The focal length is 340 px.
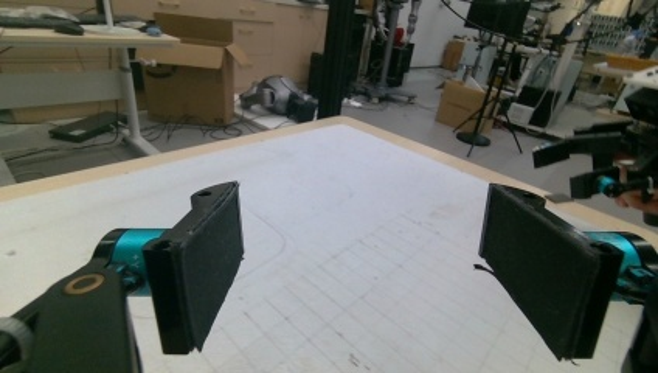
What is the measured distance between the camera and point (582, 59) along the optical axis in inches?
123.64

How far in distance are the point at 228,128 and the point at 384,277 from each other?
2.186 metres

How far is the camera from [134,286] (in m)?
0.071

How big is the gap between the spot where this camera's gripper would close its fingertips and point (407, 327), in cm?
17.8

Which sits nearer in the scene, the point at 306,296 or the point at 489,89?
the point at 306,296

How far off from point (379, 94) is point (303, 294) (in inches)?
133.08

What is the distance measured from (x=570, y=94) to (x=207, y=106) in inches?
124.37

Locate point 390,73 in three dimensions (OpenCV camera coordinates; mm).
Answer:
(709, -1309, 3913)

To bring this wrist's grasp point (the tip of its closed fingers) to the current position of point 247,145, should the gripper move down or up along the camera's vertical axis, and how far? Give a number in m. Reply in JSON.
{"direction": "up", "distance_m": 0.070}

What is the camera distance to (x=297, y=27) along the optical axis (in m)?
3.047

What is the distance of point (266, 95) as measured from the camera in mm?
2521

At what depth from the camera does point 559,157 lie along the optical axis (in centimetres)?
38.4

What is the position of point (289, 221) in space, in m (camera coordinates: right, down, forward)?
(-0.042, 0.037, 0.355)

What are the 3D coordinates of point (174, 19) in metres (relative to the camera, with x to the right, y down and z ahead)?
(-1.016, -1.096, 2.196)

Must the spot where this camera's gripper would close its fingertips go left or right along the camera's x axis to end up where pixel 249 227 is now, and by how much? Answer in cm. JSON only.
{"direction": "left", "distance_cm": 9.0}

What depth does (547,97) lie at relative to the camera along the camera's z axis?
2939 millimetres

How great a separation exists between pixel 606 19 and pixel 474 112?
139.9 centimetres

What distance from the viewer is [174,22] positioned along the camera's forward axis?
220.5cm

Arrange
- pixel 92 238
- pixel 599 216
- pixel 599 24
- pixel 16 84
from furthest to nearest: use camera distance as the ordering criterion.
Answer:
1. pixel 599 24
2. pixel 16 84
3. pixel 599 216
4. pixel 92 238

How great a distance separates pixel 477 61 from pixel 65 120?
3563 mm

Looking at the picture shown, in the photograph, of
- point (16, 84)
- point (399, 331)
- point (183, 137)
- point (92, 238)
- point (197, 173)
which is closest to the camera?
point (399, 331)

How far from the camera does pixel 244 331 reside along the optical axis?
0.233m

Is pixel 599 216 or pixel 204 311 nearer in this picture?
pixel 204 311

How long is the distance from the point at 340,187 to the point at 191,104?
6.895ft

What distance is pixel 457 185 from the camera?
0.482m

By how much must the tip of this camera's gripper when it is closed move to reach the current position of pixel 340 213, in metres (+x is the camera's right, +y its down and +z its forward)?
(0.003, 0.023, 0.268)

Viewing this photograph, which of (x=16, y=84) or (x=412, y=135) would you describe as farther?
(x=412, y=135)
